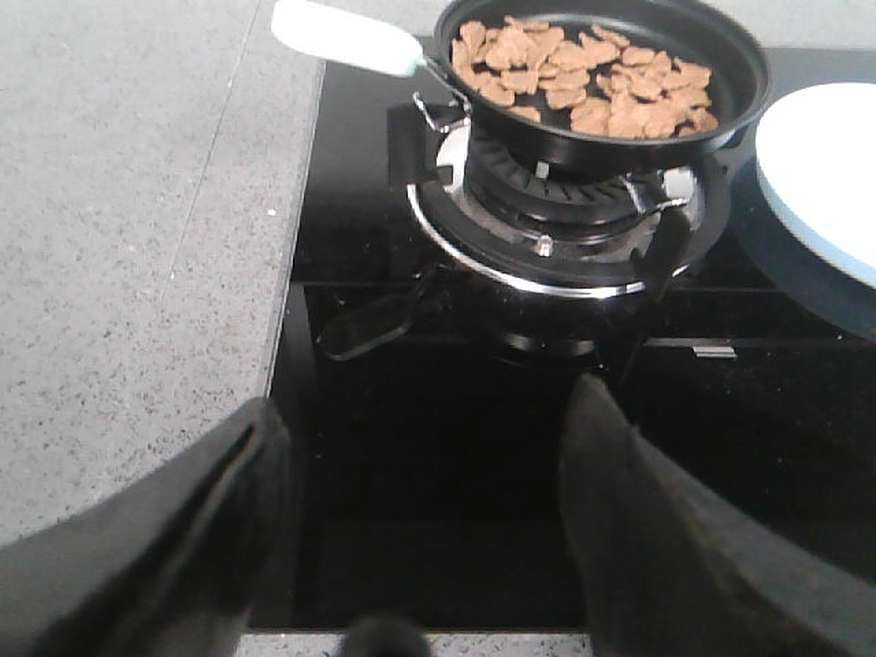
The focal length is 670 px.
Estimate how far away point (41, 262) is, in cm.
34.9
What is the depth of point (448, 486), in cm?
27.5
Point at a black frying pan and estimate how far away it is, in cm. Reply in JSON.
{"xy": [686, 28], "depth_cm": 37.9}
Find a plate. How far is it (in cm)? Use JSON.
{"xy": [816, 136], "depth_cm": 42.6}
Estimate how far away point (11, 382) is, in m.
0.301
